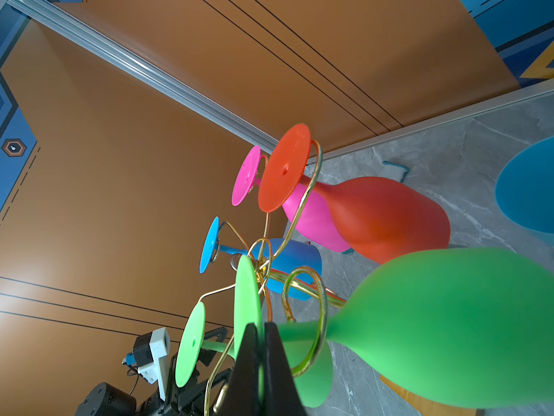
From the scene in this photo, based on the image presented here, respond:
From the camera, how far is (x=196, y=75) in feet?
2.14

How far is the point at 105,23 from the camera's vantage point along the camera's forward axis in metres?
0.56

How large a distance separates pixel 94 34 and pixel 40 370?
2.797 feet

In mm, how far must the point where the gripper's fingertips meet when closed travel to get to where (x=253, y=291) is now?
16

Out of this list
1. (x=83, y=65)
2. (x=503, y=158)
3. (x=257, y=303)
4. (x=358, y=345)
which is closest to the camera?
(x=257, y=303)

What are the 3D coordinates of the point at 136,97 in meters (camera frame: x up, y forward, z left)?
(0.316, 0.674, 0.429)

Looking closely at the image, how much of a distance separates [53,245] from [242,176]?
62.7 centimetres

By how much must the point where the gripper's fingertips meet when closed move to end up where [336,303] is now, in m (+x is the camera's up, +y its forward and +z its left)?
(-0.041, 0.142, -0.065)

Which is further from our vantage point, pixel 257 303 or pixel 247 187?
pixel 247 187

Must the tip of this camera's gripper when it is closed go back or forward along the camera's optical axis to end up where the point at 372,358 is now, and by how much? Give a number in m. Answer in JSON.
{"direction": "forward", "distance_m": 0.020}

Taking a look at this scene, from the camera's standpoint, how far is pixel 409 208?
0.21 m

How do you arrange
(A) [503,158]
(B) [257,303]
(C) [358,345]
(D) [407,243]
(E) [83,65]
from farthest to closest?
(E) [83,65] → (A) [503,158] → (D) [407,243] → (C) [358,345] → (B) [257,303]

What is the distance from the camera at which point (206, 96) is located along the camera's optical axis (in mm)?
740

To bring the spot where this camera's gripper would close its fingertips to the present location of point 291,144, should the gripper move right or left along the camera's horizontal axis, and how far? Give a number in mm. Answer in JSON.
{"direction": "right", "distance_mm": 20}

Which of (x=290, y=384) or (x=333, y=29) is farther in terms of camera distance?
(x=333, y=29)

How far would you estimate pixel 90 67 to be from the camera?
61.7 cm

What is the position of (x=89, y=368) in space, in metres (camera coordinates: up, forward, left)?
(-0.416, 0.622, 0.522)

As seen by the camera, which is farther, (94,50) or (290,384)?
(94,50)

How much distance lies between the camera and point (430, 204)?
228 mm

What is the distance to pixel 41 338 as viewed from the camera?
57.1cm

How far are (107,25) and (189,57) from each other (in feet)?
0.75

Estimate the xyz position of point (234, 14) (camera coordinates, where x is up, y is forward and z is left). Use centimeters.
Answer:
(35.2, 43.8, 8.3)

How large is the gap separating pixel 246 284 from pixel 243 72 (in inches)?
23.35

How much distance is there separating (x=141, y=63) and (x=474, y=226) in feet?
2.85

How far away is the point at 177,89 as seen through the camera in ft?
2.32

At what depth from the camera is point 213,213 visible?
2.576 ft

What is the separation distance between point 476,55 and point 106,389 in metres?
0.74
